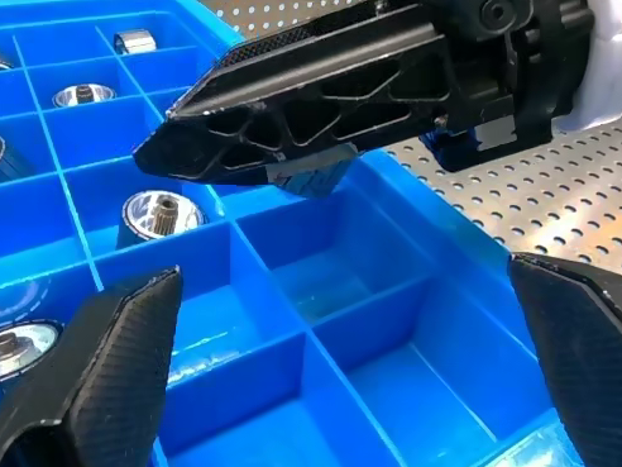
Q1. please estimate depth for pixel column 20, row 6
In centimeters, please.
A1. 28.0 centimeters.

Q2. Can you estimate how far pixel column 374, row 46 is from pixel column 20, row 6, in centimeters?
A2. 27.5 centimeters.

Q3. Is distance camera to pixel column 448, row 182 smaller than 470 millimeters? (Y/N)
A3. Y.

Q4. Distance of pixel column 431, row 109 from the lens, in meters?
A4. 0.107 meters.

